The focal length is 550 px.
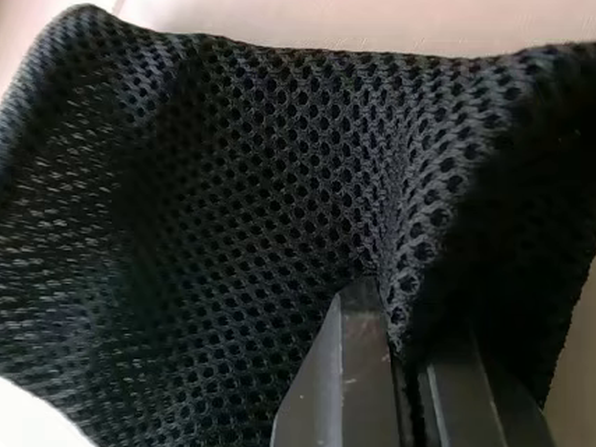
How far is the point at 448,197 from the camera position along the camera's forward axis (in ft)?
0.221

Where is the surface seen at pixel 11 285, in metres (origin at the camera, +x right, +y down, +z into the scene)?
(-0.070, 0.015, 0.138)

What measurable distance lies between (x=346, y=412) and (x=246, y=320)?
0.177ft

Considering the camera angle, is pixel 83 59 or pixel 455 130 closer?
pixel 455 130

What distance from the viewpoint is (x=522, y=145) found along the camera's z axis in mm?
68

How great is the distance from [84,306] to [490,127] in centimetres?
10.2

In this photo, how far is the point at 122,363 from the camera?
0.396ft

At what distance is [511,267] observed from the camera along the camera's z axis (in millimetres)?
74

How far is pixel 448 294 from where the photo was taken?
6.8 cm

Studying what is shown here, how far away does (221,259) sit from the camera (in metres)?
0.120

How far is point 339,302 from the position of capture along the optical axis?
0.073m

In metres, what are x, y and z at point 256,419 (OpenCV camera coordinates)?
(-0.008, 0.037, 0.101)

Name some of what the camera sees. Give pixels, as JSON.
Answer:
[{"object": "soft black mesh drawstring pouch", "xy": [253, 220]}]

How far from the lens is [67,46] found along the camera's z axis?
142 mm

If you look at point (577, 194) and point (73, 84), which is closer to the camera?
point (577, 194)

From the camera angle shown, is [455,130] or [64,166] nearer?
[455,130]

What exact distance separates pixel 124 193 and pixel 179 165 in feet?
0.053

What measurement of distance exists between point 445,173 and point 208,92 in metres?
0.077
